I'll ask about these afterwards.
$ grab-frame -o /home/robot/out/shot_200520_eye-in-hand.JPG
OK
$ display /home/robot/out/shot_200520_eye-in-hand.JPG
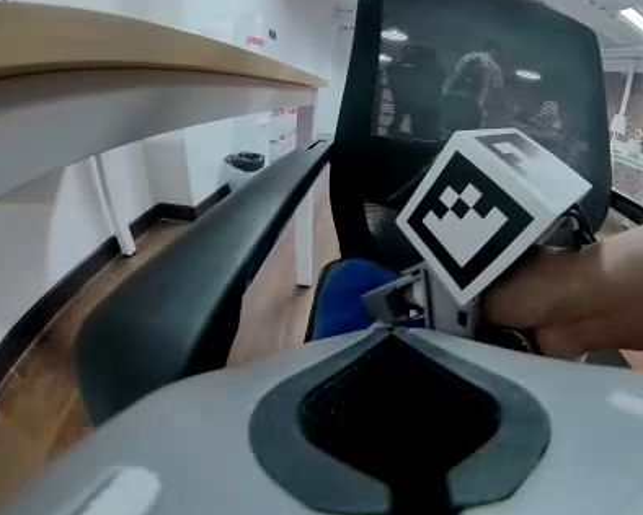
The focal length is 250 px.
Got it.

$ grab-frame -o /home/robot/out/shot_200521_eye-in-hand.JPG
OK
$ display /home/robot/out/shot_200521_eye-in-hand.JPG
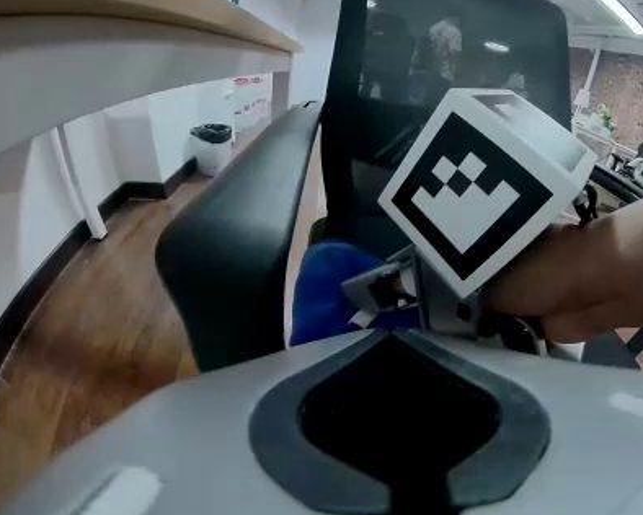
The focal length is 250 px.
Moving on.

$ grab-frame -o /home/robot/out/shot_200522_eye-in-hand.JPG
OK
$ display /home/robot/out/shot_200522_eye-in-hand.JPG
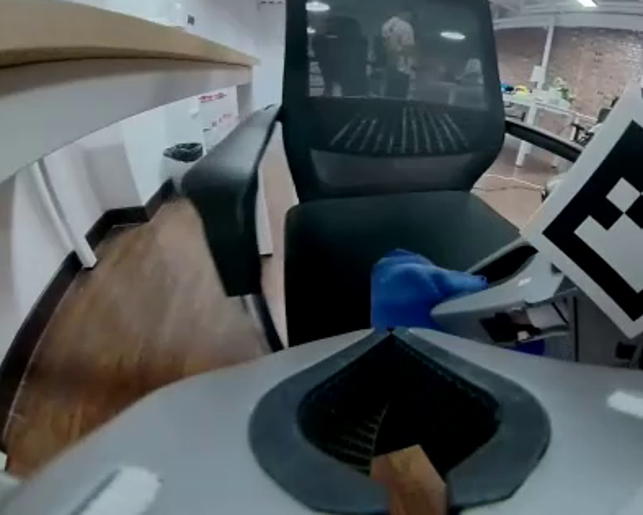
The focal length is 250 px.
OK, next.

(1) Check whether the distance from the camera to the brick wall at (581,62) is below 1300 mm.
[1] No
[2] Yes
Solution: 1
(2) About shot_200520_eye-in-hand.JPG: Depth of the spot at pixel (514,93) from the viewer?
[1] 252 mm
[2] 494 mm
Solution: 1
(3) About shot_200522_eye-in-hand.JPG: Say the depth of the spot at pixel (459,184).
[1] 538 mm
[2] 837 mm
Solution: 1
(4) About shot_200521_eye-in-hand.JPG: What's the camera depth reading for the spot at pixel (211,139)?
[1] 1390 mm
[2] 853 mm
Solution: 1
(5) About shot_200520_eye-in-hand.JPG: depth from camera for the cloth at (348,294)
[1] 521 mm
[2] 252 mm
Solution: 2
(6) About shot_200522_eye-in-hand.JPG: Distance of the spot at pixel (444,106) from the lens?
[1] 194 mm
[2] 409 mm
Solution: 2
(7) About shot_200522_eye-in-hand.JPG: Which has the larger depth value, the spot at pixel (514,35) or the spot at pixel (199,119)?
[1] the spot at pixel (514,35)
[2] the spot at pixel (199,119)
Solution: 1
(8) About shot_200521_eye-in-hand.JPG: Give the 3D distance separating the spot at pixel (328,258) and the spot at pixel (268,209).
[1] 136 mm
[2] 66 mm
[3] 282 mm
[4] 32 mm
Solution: 1
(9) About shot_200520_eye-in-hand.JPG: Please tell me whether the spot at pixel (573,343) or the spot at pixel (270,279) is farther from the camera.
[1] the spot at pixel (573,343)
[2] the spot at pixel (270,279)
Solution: 2
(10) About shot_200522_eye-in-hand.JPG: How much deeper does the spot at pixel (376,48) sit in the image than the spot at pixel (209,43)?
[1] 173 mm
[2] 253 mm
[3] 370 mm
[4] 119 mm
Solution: 4
